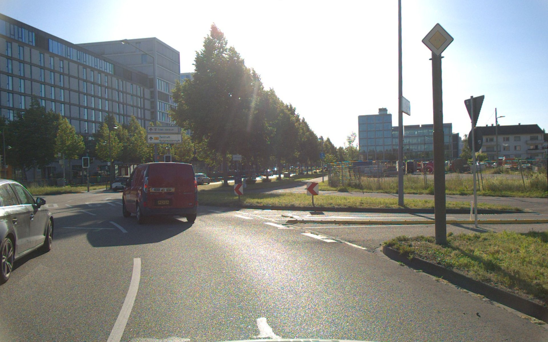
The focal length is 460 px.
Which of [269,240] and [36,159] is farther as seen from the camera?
[36,159]

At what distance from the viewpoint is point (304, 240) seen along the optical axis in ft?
33.6

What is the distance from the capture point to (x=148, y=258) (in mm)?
8224

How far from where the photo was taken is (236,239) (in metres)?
10.4

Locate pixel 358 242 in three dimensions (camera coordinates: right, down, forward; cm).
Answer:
(169, 151, 979)

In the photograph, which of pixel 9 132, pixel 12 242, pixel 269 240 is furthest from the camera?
pixel 9 132

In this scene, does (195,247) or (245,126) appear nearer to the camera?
(195,247)

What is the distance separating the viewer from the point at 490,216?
14572 mm

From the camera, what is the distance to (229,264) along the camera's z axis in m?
7.63

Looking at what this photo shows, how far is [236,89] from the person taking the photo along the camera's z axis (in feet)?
134

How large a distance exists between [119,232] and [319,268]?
6586 mm

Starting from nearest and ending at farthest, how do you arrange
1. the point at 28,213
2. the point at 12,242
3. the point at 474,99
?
the point at 12,242
the point at 28,213
the point at 474,99

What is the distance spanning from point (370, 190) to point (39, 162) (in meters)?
60.0

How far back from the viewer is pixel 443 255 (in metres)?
6.85

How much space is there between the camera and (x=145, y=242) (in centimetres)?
1006

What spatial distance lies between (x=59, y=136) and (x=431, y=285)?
2843 inches

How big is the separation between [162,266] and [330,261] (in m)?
2.78

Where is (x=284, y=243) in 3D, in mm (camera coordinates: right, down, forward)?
(141, 1519, 9780)

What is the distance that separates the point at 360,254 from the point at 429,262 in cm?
156

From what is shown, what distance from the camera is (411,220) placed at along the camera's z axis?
1394 centimetres

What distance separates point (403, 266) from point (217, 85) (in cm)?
3695

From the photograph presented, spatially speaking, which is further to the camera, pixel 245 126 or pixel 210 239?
pixel 245 126

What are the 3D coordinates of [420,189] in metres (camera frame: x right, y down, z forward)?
(8.37, 1.19, 27.13)
